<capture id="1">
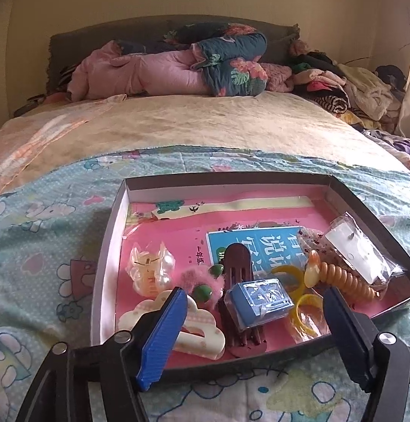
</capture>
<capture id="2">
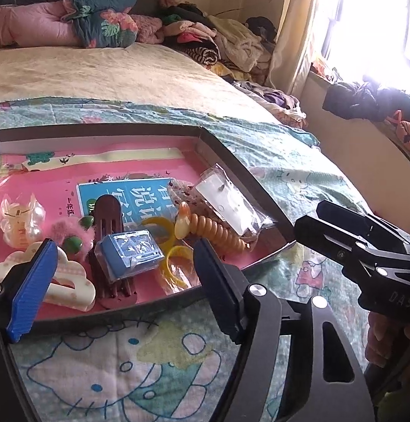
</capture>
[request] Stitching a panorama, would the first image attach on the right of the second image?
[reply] no
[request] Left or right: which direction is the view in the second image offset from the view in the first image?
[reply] right
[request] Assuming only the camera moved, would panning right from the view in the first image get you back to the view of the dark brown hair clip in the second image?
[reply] yes
